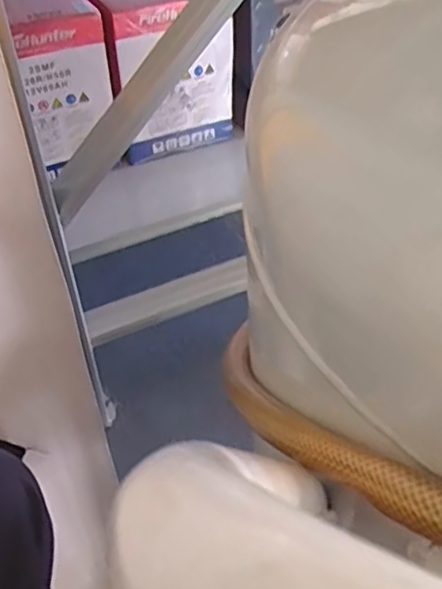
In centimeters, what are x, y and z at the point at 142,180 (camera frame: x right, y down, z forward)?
(-12.6, -18.3, 99.0)

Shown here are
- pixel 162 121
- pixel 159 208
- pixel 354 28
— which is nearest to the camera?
pixel 354 28

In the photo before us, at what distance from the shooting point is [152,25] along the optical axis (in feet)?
2.737

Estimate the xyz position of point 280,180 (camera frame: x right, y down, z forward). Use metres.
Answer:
(0.023, -0.045, 0.242)

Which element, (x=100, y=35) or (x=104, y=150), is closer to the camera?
(x=104, y=150)

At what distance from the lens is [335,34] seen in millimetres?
280

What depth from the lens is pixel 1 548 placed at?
1.240 ft

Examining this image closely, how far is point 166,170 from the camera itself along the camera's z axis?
0.997 meters

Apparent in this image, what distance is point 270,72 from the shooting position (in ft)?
0.814

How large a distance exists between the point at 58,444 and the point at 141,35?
57.6 centimetres

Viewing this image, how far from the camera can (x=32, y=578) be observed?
390 mm

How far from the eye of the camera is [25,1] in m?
0.924

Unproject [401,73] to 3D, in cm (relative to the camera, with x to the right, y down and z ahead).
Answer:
(8.9, -10.9, 30.4)

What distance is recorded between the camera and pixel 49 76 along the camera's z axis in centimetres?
80.6

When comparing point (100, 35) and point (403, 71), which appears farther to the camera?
point (100, 35)

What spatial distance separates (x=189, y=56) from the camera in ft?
2.148

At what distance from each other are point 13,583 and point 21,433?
0.113m

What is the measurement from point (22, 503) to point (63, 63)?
60.0 cm

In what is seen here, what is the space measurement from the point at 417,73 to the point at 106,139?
43.1cm

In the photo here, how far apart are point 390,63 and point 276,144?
101mm

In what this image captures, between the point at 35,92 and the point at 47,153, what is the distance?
91 millimetres

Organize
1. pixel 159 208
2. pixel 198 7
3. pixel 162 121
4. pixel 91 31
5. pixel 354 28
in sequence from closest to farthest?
pixel 354 28 → pixel 198 7 → pixel 91 31 → pixel 162 121 → pixel 159 208

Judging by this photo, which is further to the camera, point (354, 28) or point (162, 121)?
point (162, 121)
